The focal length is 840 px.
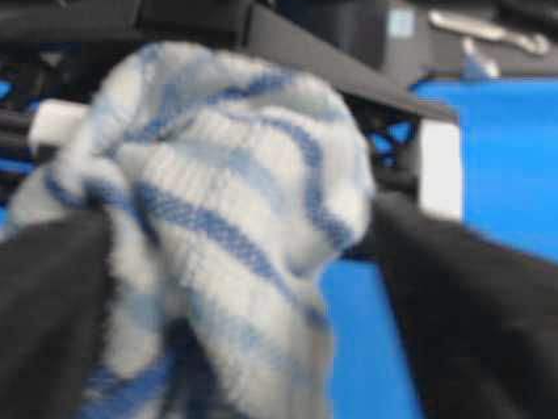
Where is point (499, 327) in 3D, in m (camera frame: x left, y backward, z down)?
(-0.026, -0.099, 0.014)

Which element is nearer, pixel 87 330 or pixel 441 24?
pixel 87 330

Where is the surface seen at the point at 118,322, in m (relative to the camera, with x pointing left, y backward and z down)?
(0.029, -0.148, 0.020)

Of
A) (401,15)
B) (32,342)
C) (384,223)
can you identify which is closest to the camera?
(32,342)

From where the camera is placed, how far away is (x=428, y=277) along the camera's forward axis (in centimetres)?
12.5

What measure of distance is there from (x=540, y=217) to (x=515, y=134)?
9.5 centimetres

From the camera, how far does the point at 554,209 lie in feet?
1.95

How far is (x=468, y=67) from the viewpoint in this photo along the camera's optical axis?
0.71 metres

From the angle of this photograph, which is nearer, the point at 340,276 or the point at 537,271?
the point at 537,271

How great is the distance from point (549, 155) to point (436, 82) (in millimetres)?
118

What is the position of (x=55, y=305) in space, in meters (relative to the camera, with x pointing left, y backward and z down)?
(0.032, -0.117, 0.014)

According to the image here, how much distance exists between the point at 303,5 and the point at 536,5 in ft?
0.94

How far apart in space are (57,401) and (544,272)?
0.07 m

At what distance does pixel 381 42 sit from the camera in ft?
2.25

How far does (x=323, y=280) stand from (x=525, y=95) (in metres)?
0.26

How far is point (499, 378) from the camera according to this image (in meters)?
0.10

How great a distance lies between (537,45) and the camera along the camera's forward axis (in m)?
0.76

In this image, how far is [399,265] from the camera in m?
0.14

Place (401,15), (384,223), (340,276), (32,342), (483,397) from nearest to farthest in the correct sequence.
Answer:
(32,342), (483,397), (384,223), (340,276), (401,15)

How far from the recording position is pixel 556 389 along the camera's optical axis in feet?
0.30

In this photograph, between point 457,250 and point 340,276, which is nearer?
point 457,250

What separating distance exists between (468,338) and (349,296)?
1.388 feet

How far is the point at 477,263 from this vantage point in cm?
11.8
